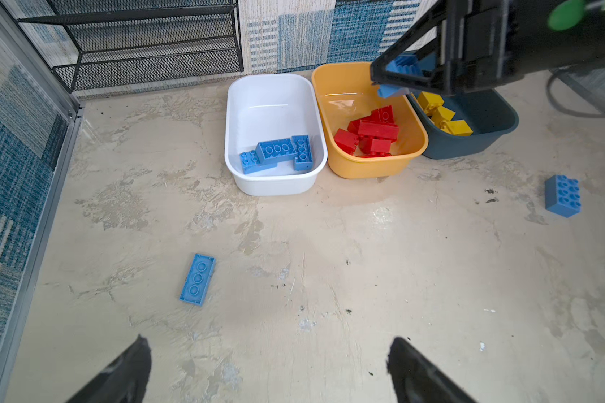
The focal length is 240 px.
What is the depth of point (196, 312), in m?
0.334
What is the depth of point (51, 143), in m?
0.528
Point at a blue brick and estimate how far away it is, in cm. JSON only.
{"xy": [197, 282], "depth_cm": 34.1}
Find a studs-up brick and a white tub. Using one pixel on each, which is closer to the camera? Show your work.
Studs-up brick: at (276, 151), depth ≈ 42.4 cm
White tub: at (272, 103), depth ≈ 52.3 cm
Comparison: 42.4 < 52.3
Closer: studs-up brick
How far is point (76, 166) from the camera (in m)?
0.463
